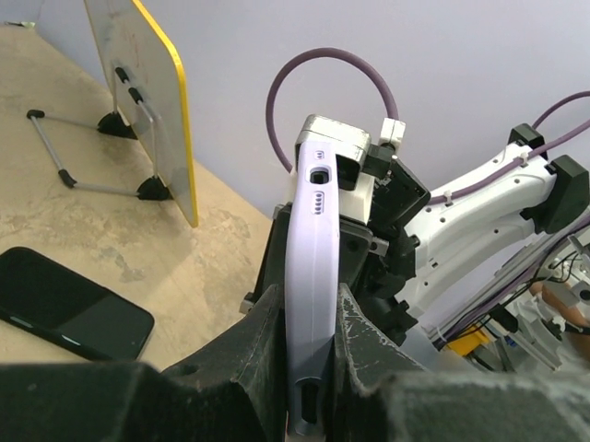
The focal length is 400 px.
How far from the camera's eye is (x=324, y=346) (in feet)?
0.30

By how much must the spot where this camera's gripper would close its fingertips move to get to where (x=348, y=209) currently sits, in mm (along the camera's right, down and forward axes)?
(31, -34, 123)

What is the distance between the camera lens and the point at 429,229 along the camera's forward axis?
390mm

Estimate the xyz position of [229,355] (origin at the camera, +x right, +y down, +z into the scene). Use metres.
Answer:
(-0.013, 0.027, 0.081)

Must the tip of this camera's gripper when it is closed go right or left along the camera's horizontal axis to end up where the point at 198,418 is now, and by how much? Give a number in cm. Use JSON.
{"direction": "left", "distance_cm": 1.8}

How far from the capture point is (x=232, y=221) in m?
0.71

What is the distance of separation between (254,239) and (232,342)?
24.66 inches

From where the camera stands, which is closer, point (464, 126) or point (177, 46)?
point (464, 126)

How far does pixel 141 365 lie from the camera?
35 mm

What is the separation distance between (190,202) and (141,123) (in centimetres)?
15.4

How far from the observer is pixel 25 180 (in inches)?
19.07

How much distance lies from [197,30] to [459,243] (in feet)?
1.96

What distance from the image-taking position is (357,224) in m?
0.27

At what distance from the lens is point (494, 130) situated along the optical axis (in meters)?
0.69

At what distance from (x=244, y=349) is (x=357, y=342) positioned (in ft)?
0.08

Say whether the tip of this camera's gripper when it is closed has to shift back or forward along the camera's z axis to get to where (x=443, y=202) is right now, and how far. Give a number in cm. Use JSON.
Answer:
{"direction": "forward", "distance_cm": 25.7}

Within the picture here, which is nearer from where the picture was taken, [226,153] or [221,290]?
[221,290]

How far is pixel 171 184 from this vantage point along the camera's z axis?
58.7cm

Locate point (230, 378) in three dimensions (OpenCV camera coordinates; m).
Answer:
(-0.011, 0.026, 0.067)

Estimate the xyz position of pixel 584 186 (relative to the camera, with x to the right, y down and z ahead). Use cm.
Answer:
(31.7, -3.8, 40.3)

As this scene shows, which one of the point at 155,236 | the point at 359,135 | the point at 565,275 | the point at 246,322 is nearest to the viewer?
the point at 246,322

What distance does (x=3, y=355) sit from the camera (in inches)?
13.18

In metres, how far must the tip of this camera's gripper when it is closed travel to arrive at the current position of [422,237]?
0.27

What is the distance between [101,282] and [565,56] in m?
0.77

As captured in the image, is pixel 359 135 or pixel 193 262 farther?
pixel 193 262

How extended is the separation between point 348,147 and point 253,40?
0.58 m

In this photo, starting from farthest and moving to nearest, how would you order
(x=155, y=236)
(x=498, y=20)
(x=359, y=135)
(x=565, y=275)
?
(x=565, y=275)
(x=498, y=20)
(x=155, y=236)
(x=359, y=135)
